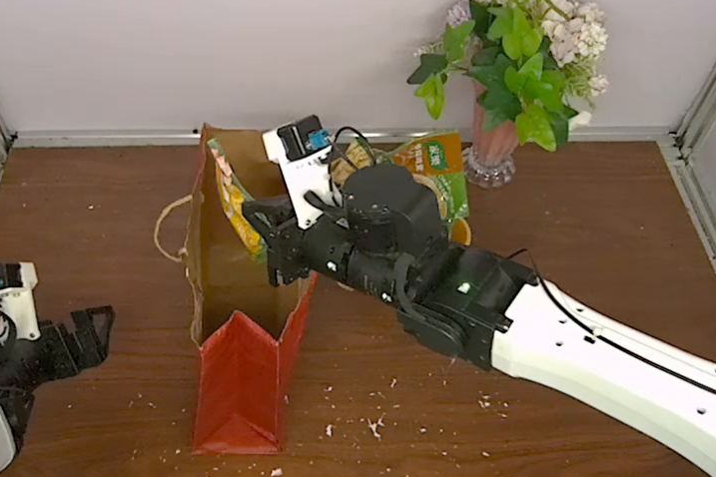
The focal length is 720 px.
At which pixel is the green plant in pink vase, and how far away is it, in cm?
(528, 52), 90.3 cm
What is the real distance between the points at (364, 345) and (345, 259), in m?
0.406
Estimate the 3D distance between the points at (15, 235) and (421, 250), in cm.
78.9
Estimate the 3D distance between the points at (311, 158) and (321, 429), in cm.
43.8
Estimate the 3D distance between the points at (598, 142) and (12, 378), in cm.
99.2
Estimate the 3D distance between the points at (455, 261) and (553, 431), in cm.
46.2
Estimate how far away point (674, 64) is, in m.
1.153
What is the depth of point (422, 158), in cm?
106.6
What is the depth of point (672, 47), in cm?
113.0
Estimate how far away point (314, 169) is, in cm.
62.3
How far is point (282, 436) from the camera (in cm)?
88.6
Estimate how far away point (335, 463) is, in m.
0.885
